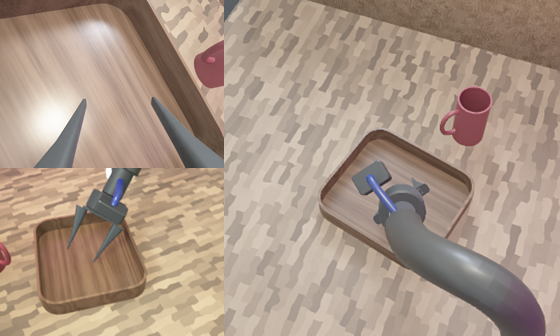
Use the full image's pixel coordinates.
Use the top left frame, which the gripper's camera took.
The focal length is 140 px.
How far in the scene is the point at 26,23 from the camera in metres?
0.130

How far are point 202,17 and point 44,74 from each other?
1.082 feet

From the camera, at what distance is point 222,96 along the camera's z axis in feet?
0.811

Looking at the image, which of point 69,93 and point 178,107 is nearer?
point 69,93

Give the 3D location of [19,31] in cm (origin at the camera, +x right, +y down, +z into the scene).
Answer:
(-8.5, -4.8, 12.6)

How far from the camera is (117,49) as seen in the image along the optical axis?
16.9 centimetres

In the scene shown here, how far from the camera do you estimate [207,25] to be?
0.292m

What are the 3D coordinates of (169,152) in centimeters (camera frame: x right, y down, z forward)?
(6.8, 8.1, 16.3)

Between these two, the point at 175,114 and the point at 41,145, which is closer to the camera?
the point at 41,145

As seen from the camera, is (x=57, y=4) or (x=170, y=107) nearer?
(x=57, y=4)

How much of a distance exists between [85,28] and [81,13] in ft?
0.063

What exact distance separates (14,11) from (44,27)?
0.026m

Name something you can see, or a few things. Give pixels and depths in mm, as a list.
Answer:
- tray [101, 71]: 152 mm

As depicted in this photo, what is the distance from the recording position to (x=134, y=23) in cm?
18.8

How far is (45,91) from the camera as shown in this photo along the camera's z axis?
0.402ft

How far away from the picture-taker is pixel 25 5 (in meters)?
0.122

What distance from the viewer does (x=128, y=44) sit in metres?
0.179

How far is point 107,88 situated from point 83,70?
3.2 centimetres
